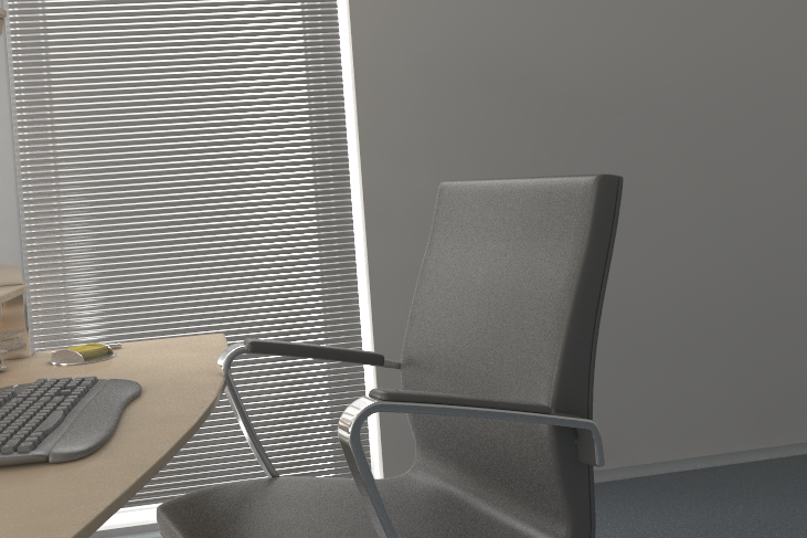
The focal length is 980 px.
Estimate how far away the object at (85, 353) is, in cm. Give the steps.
Opposite edges: (50, 357), (121, 345)
Real size ≈ 14.8 cm
Size in the image = sqrt((121 - 50)^2 + (357 - 345)^2) = 72 px
Depth = focal length * real size / size in the image = 980 * 14.8 / 72 = 201.4 cm
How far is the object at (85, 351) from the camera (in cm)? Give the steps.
Opposite edges: (52, 357), (120, 348)
Real size ≈ 14.9 cm
Size in the image = sqrt((120 - 52)^2 + (357 - 348)^2) = 69 px
Depth = focal length * real size / size in the image = 980 * 14.9 / 69 = 211.6 cm
